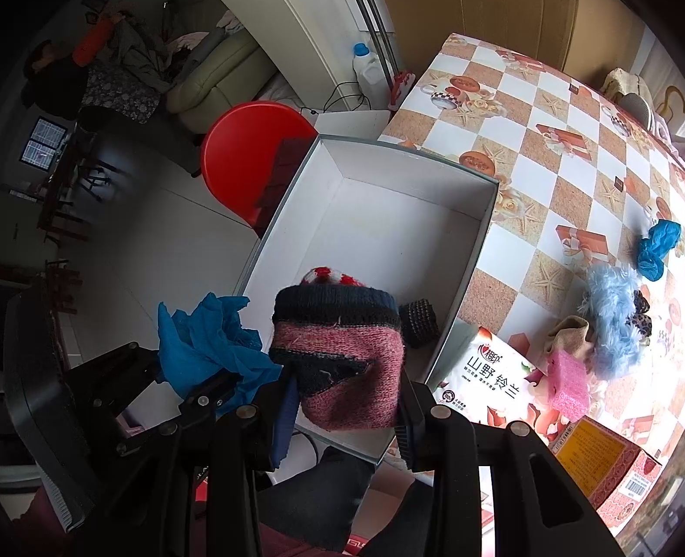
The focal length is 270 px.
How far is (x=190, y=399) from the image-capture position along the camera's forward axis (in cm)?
13.0

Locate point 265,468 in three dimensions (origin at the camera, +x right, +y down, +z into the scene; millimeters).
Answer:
(-23, 55, 62)

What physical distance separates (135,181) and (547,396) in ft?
8.611

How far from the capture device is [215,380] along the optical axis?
14.4 cm

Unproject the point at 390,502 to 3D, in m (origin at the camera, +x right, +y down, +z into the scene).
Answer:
(0.155, 0.722, 0.631)

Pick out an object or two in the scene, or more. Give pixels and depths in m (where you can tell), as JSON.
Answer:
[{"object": "small blue cloth", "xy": [657, 247]}, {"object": "box", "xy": [384, 221], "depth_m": 0.335}, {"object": "pink sponge", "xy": [568, 386]}, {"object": "orange carton", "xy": [601, 460]}, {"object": "tissue pack", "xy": [492, 378], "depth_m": 0.209}, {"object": "dark roll", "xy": [418, 328], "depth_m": 0.251}]

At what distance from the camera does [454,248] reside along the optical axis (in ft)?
0.989

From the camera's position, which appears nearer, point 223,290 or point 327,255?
point 327,255

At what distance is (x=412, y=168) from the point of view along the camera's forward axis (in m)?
0.268

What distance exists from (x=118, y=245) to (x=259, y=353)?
7.431ft

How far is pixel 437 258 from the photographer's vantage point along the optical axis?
0.307 meters

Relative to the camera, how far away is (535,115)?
0.936 feet

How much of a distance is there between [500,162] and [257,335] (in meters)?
0.365

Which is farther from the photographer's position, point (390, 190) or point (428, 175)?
point (390, 190)

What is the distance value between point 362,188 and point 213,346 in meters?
0.285

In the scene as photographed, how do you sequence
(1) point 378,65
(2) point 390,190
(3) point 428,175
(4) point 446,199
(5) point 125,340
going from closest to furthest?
(3) point 428,175 < (4) point 446,199 < (2) point 390,190 < (1) point 378,65 < (5) point 125,340

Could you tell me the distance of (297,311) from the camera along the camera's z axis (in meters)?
0.104

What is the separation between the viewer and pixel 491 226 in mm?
293
